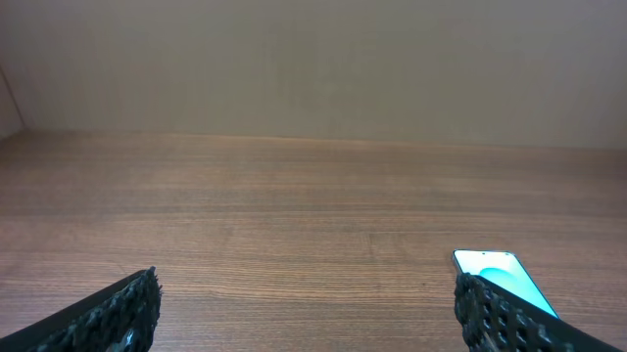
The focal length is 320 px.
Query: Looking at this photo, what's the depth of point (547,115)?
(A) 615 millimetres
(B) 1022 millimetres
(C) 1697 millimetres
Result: A
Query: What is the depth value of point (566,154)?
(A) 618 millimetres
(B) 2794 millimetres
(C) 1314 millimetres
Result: A
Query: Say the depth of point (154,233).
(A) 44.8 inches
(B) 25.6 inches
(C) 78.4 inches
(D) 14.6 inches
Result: D
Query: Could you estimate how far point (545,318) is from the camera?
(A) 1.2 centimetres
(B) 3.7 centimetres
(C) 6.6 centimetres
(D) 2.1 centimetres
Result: C
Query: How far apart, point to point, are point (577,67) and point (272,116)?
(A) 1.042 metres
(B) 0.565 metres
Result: B
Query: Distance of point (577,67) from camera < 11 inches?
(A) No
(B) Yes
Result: A
